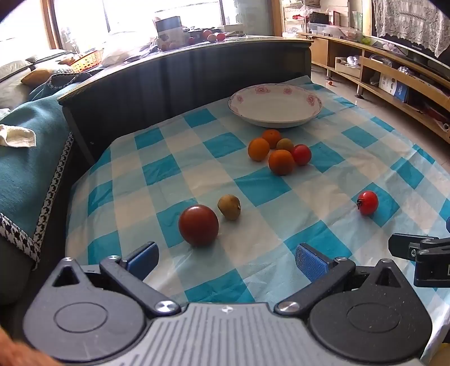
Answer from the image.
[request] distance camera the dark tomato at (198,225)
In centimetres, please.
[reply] Approx. 20.0 centimetres
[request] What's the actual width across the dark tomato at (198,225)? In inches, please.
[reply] Approx. 1.6 inches
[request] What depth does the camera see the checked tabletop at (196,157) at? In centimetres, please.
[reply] Approx. 32.7 centimetres
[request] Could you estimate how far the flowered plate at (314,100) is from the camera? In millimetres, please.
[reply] Approx. 364 millimetres
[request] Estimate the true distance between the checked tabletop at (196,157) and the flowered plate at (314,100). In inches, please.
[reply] Approx. 10.3 inches
